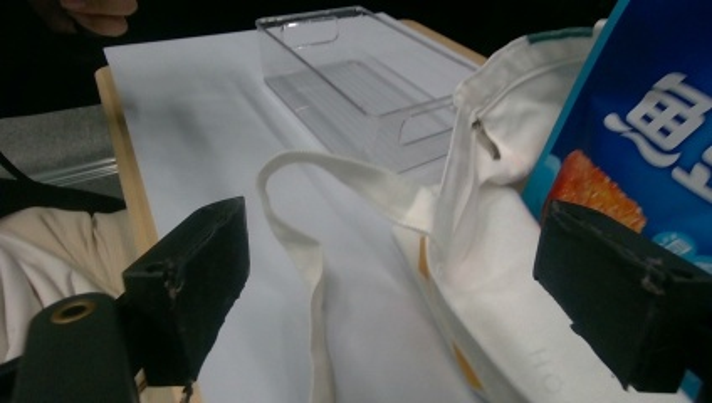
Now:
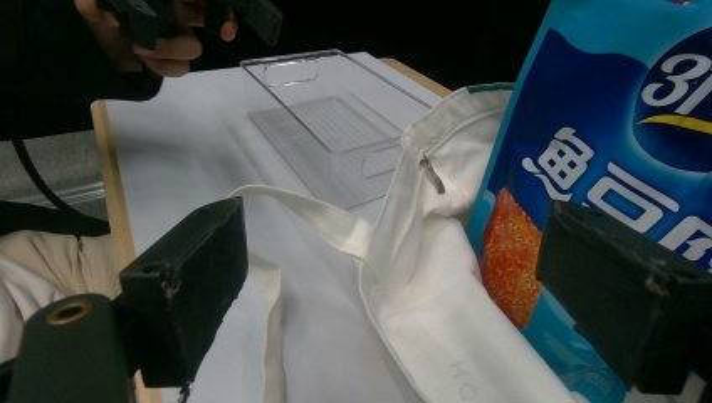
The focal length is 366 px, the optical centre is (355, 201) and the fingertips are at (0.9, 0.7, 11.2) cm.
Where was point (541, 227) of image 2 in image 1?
[634, 194]
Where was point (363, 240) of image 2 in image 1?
[427, 212]
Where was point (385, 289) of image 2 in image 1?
[445, 267]
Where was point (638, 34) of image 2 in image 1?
out of view
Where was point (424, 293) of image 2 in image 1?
[487, 271]
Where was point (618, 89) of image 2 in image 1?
out of view
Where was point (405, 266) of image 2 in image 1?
[463, 240]
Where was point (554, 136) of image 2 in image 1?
[654, 86]
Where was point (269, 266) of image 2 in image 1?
[309, 243]
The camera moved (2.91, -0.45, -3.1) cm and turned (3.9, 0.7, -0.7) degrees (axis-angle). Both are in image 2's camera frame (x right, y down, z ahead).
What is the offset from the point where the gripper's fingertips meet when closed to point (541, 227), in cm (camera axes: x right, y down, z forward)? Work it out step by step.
Same point in image 1: (634, 194)
Lens distortion: small
With the camera's turn undone = (634, 194) rotated by (-3.9, -0.7, 0.7) degrees = (627, 222)
Shift in x = 627 - 541 = 86 px
Pixels from centre = 627 - 355 = 272 px
Depth = (focal length * move right - pixels from centre * move ahead) / shift = (366 * 2.91 - 272 * (-3.1)) / 86 = (1065.06 - (-843.2)) / 86 = 1908.26 / 86 = 22.2 cm
Right of the camera = (x - centre x) * depth / focal length = (541 - 355) * 22.2 / 366 = 11.3 cm
Down from the camera = (y - centre y) * depth / focal length = (227 - 201) * 22.2 / 366 = 1.6 cm
From the fingertips = (right, down, depth) - fingertips = (11.3, 1.6, 22.2) - (0.9, 0.7, 11.2) = (10.4, 0.9, 11.0) cm
Between the fingers? no
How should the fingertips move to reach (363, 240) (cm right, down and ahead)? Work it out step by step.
Same point in image 1: (427, 212)
Lens distortion: small
With the camera's turn undone = (427, 212) rotated by (-3.9, -0.7, 0.7) degrees = (422, 238)
Shift in x = 422 - 363 = 59 px
Pixels from centre = 422 - 355 = 67 px
Depth = (focal length * move right - pixels from centre * move ahead) / shift = (366 * 2.91 - 67 * (-3.1)) / 59 = (1065.06 - (-207.7)) / 59 = 1272.76 / 59 = 21.6 cm
Right of the camera = (x - centre x) * depth / focal length = (363 - 355) * 21.6 / 366 = 0.5 cm
Down from the camera = (y - centre y) * depth / focal length = (240 - 201) * 21.6 / 366 = 2.3 cm
From the fingertips = (right, down, depth) - fingertips = (0.5, 2.3, 21.6) - (0.9, 0.7, 11.2) = (-0.4, 1.6, 10.4) cm
Between the fingers? no
